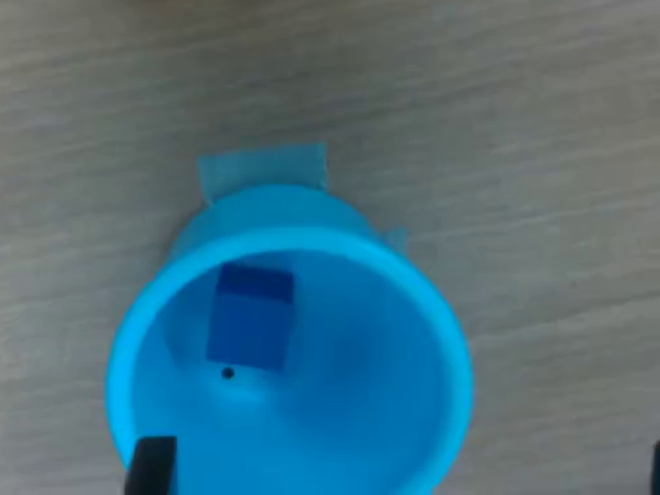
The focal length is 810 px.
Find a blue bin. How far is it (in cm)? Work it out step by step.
Pixel: (427, 389)
Edge pixels: (115, 339), (465, 339)
Size in the image = 465 - 115 = 350 px
True size ~ 9.3 cm
Depth = focal length * true size / size in the image = 810 * 9.3 / 350 = 21.5 cm
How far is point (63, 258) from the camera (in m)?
0.291
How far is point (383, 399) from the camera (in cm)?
26.3
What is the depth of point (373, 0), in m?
0.266
